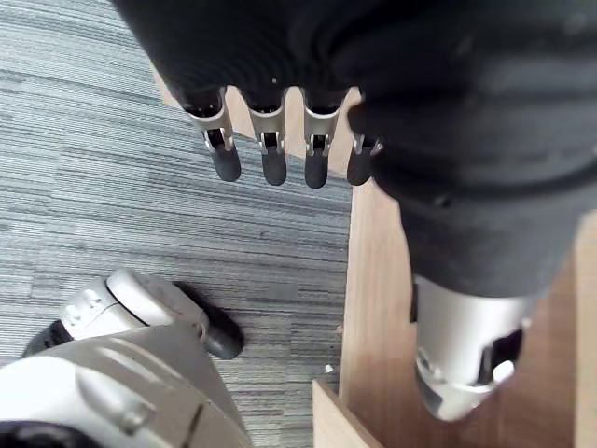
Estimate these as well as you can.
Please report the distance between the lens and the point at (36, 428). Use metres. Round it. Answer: 0.11 metres
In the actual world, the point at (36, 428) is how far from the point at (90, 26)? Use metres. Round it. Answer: 0.76 metres
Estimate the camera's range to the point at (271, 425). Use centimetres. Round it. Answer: 57 centimetres
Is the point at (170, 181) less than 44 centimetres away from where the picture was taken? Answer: no
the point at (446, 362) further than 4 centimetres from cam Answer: yes
